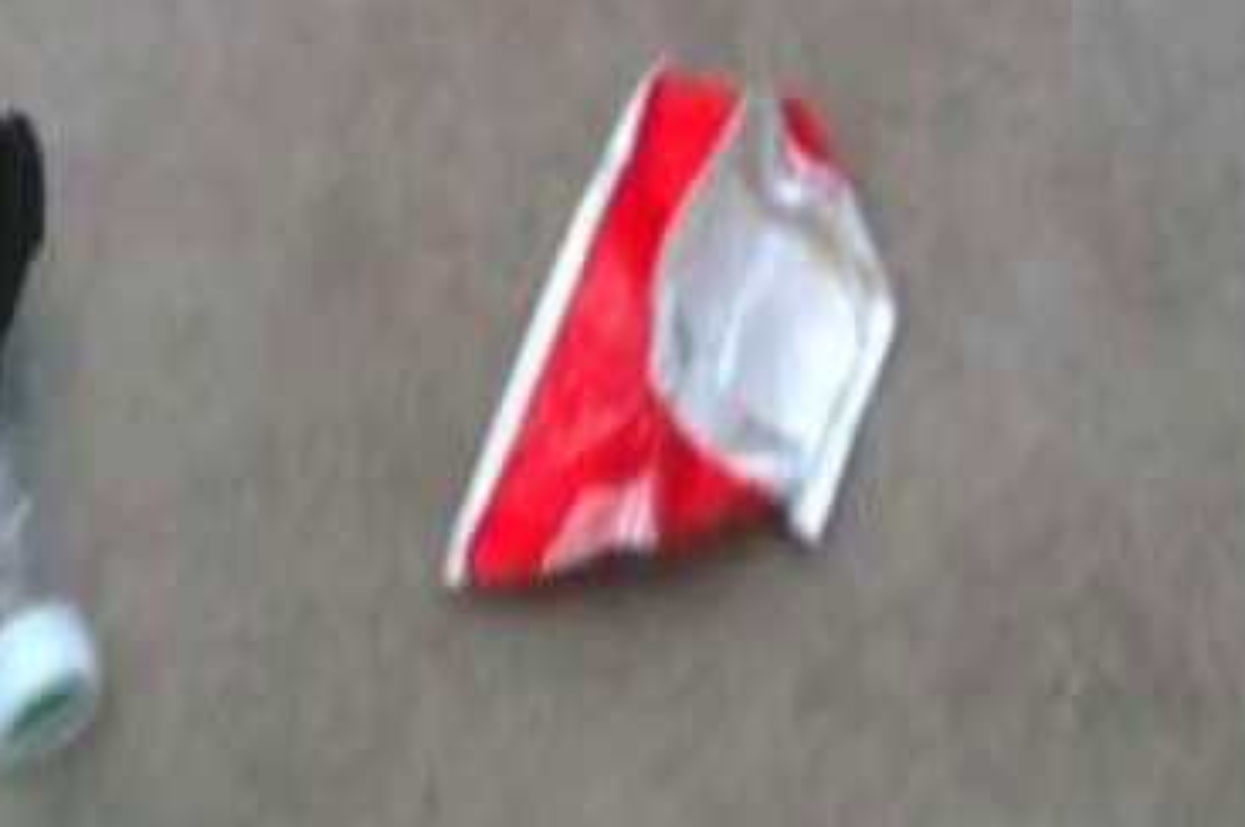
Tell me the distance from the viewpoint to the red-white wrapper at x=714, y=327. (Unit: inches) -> The camera is 18.2 inches from the red-white wrapper at x=714, y=327.
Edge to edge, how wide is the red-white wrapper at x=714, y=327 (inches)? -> Around 3.8 inches, I'd say.
